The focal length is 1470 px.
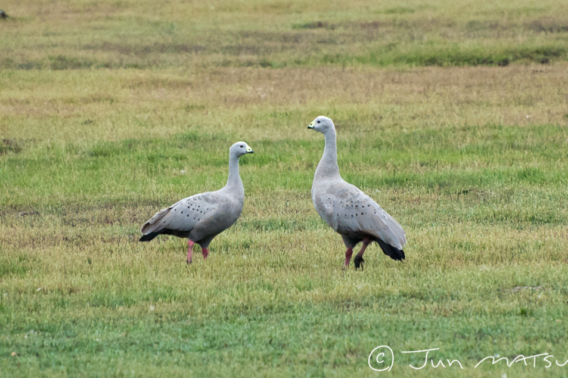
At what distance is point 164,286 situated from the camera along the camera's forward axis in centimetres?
1638

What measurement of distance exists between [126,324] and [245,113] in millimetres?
25444

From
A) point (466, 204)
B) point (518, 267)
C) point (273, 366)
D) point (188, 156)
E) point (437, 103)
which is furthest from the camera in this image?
point (437, 103)

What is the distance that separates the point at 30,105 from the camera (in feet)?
135

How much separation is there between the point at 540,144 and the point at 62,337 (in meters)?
20.3

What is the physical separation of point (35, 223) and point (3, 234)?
1853mm

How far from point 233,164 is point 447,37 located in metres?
44.4

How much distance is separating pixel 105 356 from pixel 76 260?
20.4 ft

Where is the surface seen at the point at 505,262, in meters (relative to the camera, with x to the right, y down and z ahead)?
(2.69, 0.89, 17.78)

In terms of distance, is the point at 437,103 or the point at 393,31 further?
the point at 393,31

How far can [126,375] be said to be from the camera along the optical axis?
37.9ft

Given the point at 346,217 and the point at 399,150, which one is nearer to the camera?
the point at 346,217

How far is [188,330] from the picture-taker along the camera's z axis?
13.8m

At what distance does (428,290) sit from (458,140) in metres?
17.9

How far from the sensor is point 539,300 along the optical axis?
14678 millimetres

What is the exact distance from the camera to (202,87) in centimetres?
4693

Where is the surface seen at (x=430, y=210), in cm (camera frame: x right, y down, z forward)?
(238, 35, 2381)

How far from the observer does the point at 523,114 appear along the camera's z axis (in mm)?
37417

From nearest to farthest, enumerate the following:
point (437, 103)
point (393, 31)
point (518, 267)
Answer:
point (518, 267), point (437, 103), point (393, 31)

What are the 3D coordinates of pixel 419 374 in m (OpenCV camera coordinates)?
(1.05, 1.45, 11.43)

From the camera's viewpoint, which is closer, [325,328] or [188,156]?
[325,328]

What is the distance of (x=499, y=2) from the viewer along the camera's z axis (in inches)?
3132

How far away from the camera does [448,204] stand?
80.1 ft
